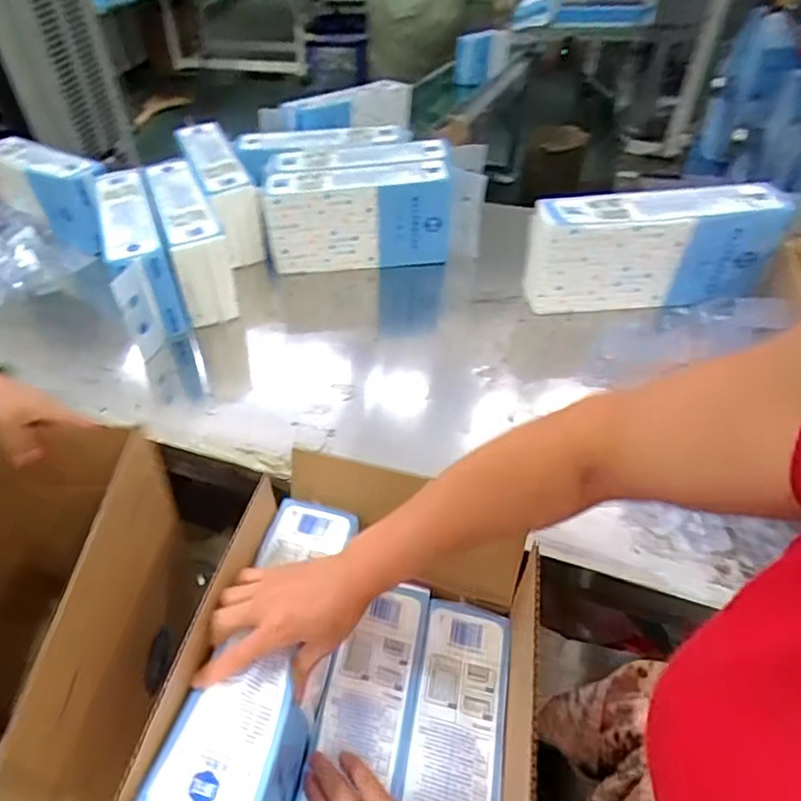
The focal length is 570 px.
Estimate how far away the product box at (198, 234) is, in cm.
98.3
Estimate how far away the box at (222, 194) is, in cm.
107.6
